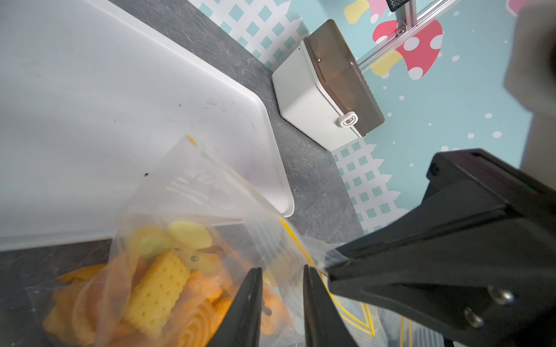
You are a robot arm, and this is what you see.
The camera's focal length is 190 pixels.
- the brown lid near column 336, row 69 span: 330 millimetres
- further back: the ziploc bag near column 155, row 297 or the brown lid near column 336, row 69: the brown lid
